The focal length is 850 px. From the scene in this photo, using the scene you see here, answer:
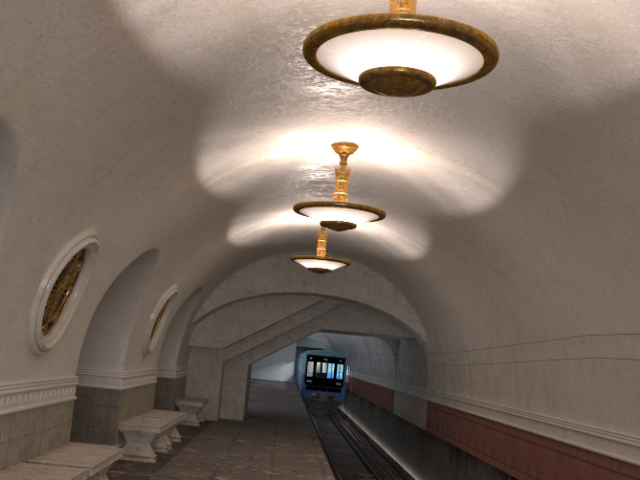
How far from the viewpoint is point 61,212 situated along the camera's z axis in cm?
667

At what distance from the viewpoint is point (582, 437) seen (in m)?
9.40

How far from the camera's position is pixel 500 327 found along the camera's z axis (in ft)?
40.6

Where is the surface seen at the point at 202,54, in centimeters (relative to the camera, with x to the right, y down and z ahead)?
(-83, -130, 593)

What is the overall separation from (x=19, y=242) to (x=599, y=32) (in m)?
4.20

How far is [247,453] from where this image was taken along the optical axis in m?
14.0

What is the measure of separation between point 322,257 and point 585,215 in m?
6.32

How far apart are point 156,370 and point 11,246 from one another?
920 centimetres

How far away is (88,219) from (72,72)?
8.52 ft

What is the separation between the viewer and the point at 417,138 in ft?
28.2

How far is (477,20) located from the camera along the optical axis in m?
5.66

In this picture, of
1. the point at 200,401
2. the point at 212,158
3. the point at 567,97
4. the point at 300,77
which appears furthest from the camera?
the point at 200,401

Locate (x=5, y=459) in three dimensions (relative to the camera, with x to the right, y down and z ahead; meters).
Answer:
(-2.64, 1.84, 6.95)

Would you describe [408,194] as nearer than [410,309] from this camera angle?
Yes

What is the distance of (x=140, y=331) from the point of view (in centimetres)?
1259

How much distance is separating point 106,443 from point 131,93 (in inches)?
283

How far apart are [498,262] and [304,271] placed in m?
8.27

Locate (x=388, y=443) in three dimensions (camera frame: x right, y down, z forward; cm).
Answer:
(210, 622, 2601)

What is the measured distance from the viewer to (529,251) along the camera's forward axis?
961 centimetres

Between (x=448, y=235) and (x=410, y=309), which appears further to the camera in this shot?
(x=410, y=309)

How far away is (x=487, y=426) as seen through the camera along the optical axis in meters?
13.7

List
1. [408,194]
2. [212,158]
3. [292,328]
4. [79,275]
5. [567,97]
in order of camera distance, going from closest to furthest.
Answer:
[567,97] → [79,275] → [212,158] → [408,194] → [292,328]

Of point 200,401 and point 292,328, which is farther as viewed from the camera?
point 292,328
